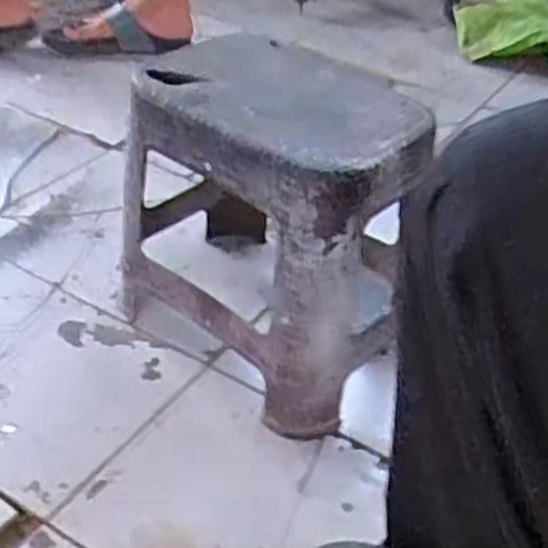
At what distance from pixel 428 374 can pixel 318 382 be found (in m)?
0.363

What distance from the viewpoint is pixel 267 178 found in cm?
75.2

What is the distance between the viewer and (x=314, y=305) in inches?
31.17

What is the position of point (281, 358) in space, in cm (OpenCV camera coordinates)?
(0.8, 8.2, 81.4)

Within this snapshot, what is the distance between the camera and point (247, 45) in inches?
36.09

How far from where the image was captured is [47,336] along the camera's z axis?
96.2 cm

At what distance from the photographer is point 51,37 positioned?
1.535 metres

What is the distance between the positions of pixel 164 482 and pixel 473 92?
996mm

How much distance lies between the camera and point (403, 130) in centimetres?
77.1

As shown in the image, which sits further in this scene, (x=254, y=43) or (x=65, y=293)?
(x=65, y=293)

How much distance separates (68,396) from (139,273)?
0.496 ft

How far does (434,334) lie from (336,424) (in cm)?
42.4

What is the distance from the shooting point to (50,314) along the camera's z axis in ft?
3.233

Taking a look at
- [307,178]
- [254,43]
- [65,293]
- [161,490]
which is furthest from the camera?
[65,293]

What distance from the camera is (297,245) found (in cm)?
75.3

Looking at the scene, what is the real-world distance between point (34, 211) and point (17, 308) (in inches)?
7.98

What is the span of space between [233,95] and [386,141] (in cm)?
16.5

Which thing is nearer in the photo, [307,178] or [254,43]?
[307,178]

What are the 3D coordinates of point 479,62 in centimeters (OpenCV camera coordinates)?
(39.4, -40.4, 161.3)

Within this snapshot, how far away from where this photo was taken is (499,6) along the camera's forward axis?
1.603 m

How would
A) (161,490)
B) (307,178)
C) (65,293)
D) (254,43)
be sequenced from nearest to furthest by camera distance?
(307,178) → (161,490) → (254,43) → (65,293)

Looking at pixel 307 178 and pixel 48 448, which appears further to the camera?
pixel 48 448

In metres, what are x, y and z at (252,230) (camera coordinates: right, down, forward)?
(-0.029, -0.057, 1.115)
